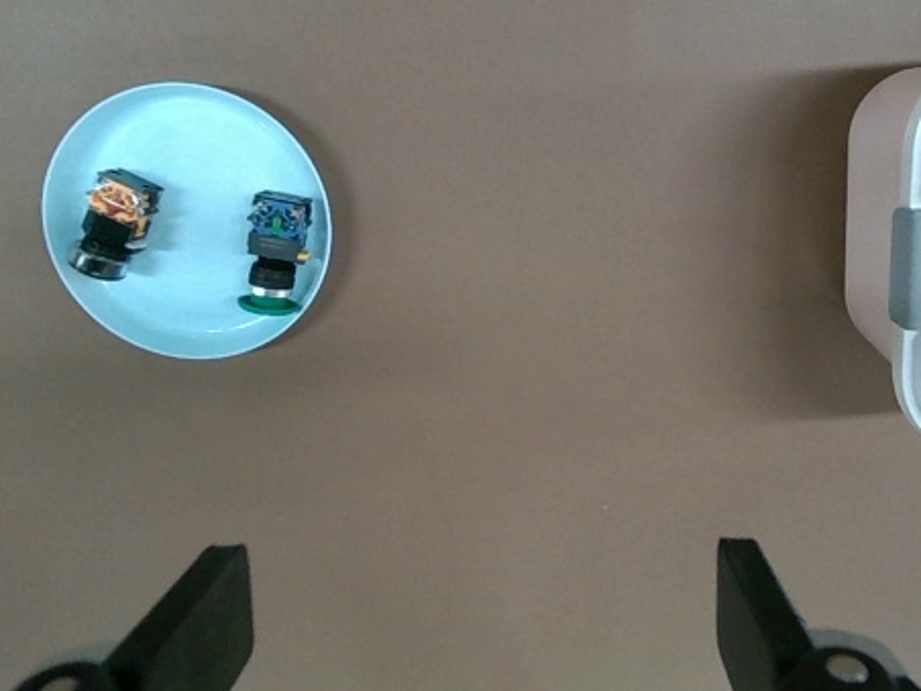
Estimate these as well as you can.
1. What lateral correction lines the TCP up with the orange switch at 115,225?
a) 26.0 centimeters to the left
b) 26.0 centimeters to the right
a
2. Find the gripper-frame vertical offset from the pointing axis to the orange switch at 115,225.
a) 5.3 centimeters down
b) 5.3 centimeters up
b
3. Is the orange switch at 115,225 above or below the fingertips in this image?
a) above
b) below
a
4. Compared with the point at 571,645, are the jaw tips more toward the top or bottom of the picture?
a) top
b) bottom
a
